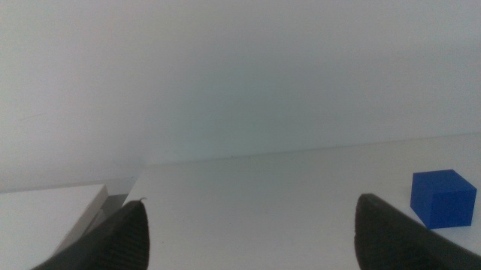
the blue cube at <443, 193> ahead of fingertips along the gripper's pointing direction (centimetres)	23.3
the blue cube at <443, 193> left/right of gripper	right
